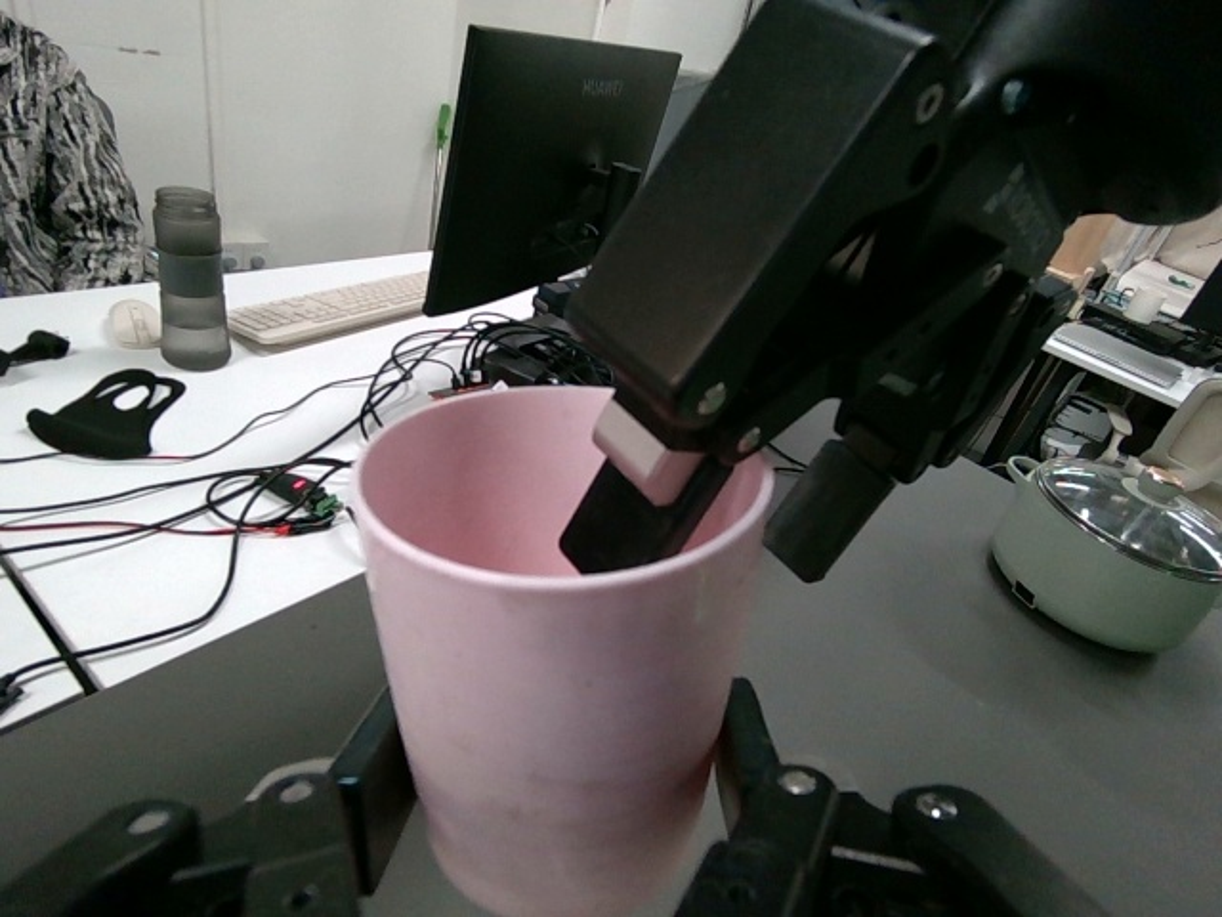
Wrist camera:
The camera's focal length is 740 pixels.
(1) To end up at the cup, should the silver pot seen at <1104, 549> be nudged left or right?
Solution: left
(2) To bring the grey bottle over to the monitor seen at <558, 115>, does the robot need to move it down or up in the image?
Solution: up
(3) Is the grey bottle located up or down from the cup, as seen in the picture?
Solution: up
(4) Against the monitor as a reference, what is the depth of the cup relative to the camera? Answer farther or closer.
Solution: closer
